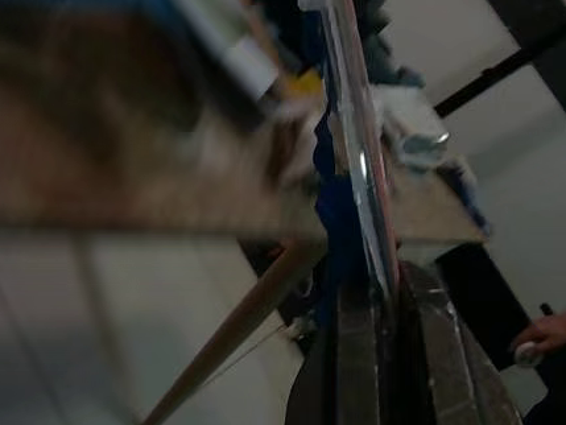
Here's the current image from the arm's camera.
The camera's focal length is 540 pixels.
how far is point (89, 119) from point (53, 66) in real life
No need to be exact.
about 2 cm

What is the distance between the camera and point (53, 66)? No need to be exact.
about 21 cm

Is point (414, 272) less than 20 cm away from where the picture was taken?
yes

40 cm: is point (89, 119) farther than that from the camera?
no

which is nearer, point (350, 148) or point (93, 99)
point (350, 148)

